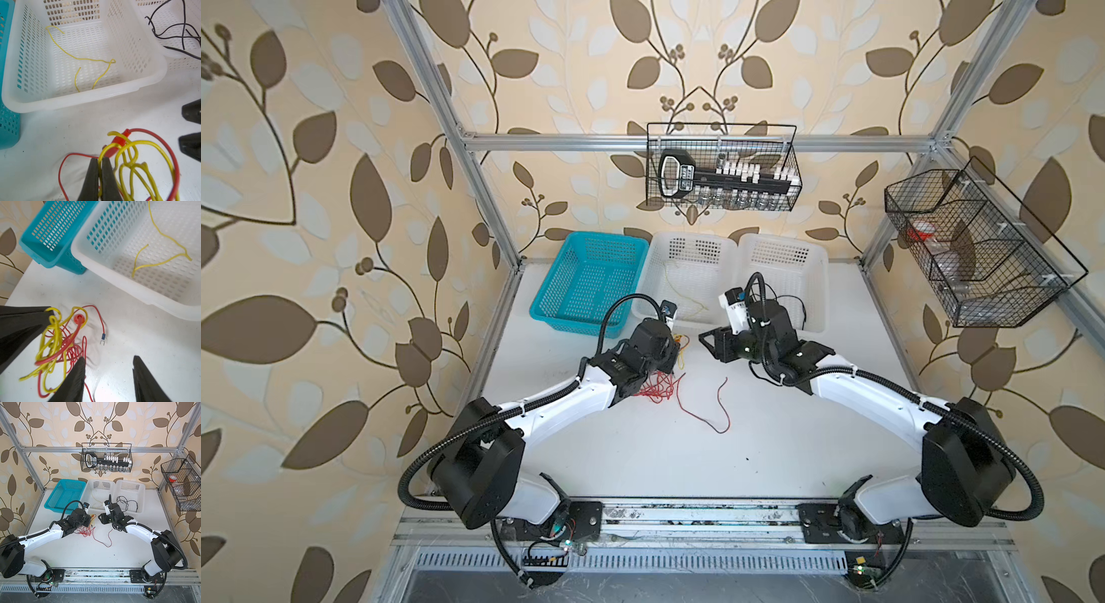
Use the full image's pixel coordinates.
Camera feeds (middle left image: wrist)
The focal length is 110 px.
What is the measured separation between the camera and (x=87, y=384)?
9.40 inches

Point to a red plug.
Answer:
[78, 318]

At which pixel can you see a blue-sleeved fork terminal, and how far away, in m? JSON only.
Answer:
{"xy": [102, 337], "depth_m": 0.250}

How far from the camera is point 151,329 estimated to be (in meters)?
0.210

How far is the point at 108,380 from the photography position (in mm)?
221

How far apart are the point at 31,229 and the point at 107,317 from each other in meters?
0.382

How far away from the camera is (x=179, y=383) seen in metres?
0.169

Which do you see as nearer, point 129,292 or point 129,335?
point 129,292

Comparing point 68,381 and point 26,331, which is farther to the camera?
point 26,331

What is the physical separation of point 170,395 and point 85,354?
0.169 metres

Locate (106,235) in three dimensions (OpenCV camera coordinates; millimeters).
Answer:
(15, -146, 264)

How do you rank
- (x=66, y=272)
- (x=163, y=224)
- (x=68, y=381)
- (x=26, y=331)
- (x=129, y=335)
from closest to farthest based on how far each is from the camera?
(x=68, y=381) < (x=26, y=331) < (x=129, y=335) < (x=163, y=224) < (x=66, y=272)

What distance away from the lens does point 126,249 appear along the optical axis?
28.9cm

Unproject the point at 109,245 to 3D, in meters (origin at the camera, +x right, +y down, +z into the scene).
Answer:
(0.025, -0.132, 0.278)

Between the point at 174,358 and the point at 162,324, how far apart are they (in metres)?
0.054

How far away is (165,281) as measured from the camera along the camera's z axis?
21.9cm

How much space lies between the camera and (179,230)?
0.774ft

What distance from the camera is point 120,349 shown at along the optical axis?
227 millimetres

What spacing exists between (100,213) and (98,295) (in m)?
0.172
